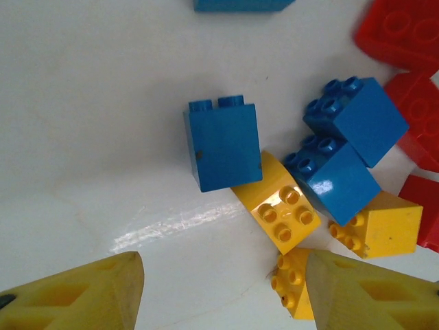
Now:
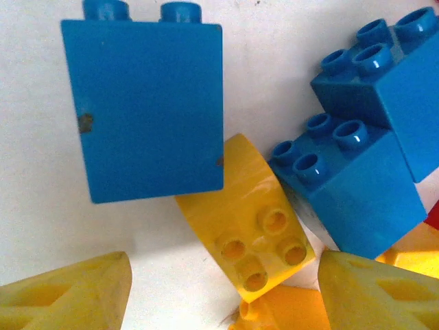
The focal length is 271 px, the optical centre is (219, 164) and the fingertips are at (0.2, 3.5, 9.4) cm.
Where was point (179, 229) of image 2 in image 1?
[237, 206]
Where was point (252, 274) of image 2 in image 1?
[282, 232]
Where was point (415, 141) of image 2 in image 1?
[363, 145]
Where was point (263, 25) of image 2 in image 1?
[271, 89]
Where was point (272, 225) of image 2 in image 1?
[291, 201]
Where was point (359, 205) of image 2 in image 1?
[337, 185]
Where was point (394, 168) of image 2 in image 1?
[353, 162]
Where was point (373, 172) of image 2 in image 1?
[341, 165]
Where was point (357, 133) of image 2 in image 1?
[329, 145]
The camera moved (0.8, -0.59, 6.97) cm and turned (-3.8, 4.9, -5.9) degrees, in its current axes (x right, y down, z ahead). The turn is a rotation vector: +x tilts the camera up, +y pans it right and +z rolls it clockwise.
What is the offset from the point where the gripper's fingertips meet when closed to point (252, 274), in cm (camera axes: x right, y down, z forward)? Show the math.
Same point in image 1: (282, 232)
Lens distortion: small
With the camera's turn undone = (282, 232) rotated by (3.8, -4.9, 5.9) degrees = (251, 217)
Parallax in y = 217 - 274 = -57 px
Pixels from centre = 217 - 164 = 53 px
Depth = (focal length * move down - pixels from centre * move ahead) / parallax = (271 * (-0.59) - 53 * 6.97) / (-57) = (-159.89 - 369.41) / (-57) = -529.3 / (-57) = 9.3 cm
Right of the camera = (x - centre x) * depth / focal length = (252 - 219) * 9.3 / 271 = 1.1 cm
Down from the camera = (y - centre y) * depth / focal length = (274 - 164) * 9.3 / 271 = 3.8 cm
Offset = (right, down, depth) - fingertips = (1.1, 3.8, 9.3) - (0.2, 3.5, 9.4) = (0.9, 0.3, -0.1) cm
Would the fingertips close on that exact spot? yes
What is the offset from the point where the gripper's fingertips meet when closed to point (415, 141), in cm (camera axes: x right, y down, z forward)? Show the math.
Same point in image 1: (363, 145)
Lens distortion: small
With the camera's turn undone = (363, 145) rotated by (3.8, -4.9, 5.9) degrees = (337, 141)
Parallax in x = 337 - 415 = -78 px
Pixels from centre = 337 - 219 = 118 px
Depth = (focal length * move right - pixels from centre * move ahead) / parallax = (271 * 0.8 - 118 * 6.97) / (-78) = (216.8 - 822.46) / (-78) = -605.66 / (-78) = 7.8 cm
Right of the camera = (x - centre x) * depth / focal length = (415 - 219) * 7.8 / 271 = 5.6 cm
Down from the camera = (y - centre y) * depth / focal length = (141 - 164) * 7.8 / 271 = -0.7 cm
Offset = (right, down, depth) - fingertips = (5.6, -0.7, 7.8) - (0.2, 3.5, 9.4) = (5.4, -4.2, -1.6) cm
Would the fingertips close on that exact spot? no
